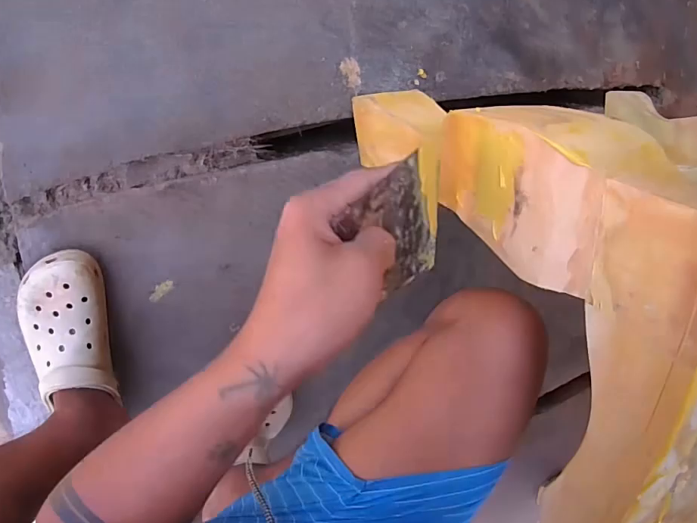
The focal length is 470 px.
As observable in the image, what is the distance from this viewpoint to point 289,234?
23.0 centimetres

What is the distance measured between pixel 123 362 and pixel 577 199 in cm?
51.2

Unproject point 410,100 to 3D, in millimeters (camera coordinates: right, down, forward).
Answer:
(65, -166, 461)

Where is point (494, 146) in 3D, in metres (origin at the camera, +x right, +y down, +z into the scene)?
(0.088, -0.070, 0.268)

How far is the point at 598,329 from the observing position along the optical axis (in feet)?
0.799

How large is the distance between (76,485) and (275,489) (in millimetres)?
224

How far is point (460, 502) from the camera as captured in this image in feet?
1.251

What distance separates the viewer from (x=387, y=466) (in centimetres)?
36.4

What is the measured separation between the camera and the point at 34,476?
11.44 inches

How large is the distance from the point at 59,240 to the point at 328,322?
0.380 metres

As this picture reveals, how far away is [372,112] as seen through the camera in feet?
1.518

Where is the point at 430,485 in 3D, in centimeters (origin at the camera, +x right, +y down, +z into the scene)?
(7.1, 19.1, 36.4)

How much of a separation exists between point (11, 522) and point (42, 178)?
0.334m

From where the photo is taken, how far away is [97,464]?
21.6 cm

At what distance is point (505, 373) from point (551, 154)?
223mm

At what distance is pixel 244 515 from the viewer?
15.24 inches

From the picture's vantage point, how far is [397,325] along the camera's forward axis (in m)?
0.654
